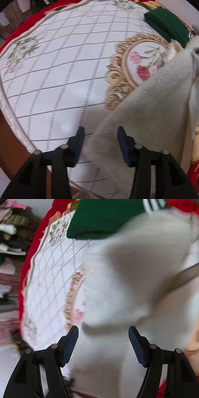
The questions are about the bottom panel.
The range from the camera to point [67, 263] is 29 centimeters.
Point [71, 317] has a depth from the camera of 28 centimeters.
The range from the camera to point [89, 307] is 25 centimeters.
Of point [67, 317] and point [167, 290], the one in front from the camera's view is point [167, 290].
Between point [167, 290] and point [89, 307], the distance is 21 centimeters.
Relative to the camera, point [123, 261] sits at a depth of 21 centimeters.
In camera coordinates, point [71, 258] has a depth of 28 centimeters.
